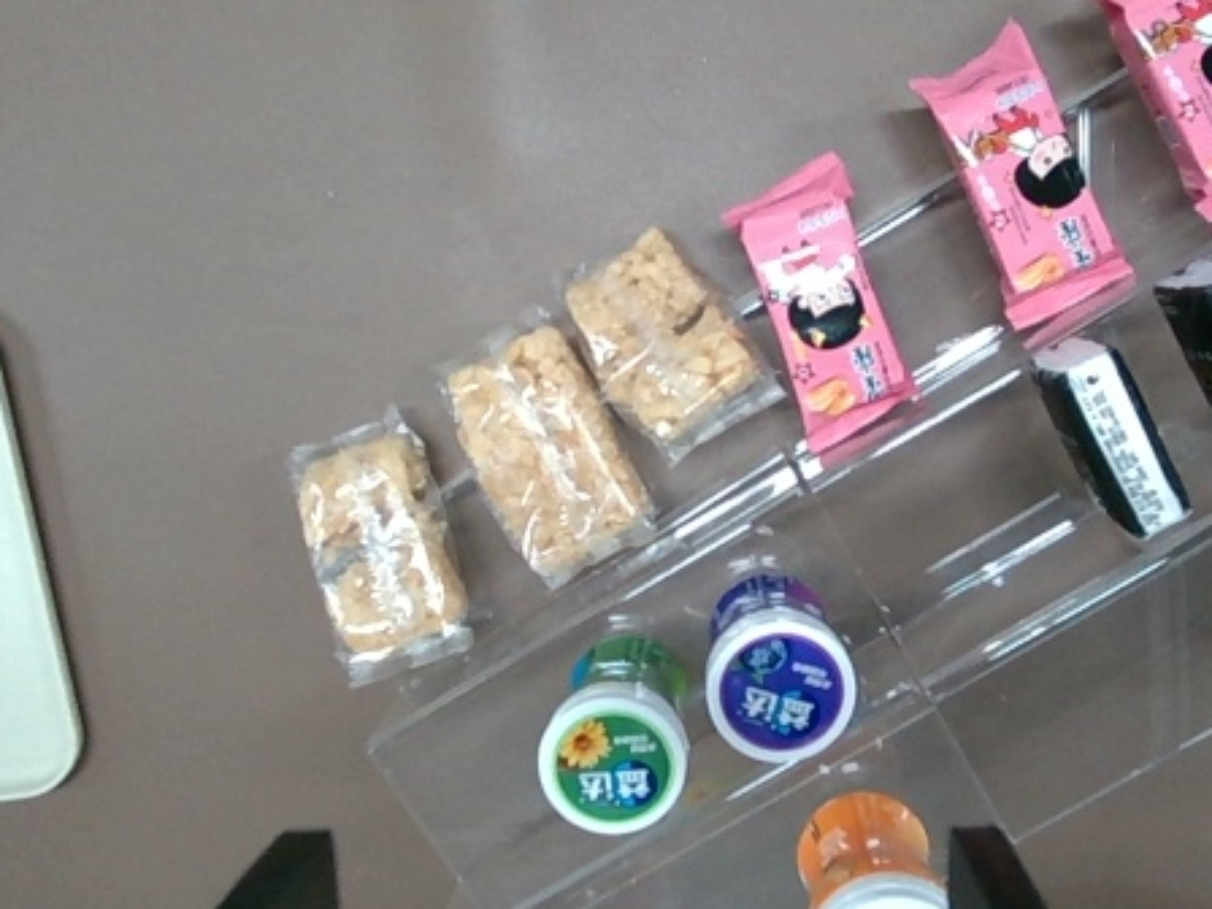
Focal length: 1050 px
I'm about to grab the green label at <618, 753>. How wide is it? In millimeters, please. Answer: 43 millimeters.
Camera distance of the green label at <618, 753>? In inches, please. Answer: 15.1 inches.
